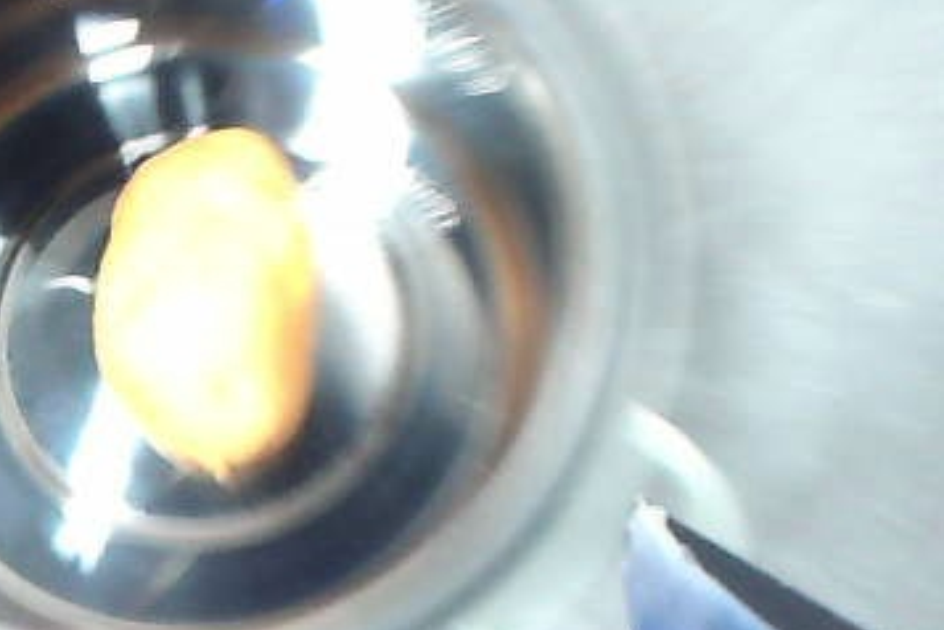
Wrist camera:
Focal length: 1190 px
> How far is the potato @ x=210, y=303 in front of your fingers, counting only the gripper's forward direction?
about 17.1 cm
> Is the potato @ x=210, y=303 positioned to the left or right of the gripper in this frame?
left
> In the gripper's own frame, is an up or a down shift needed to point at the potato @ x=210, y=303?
down
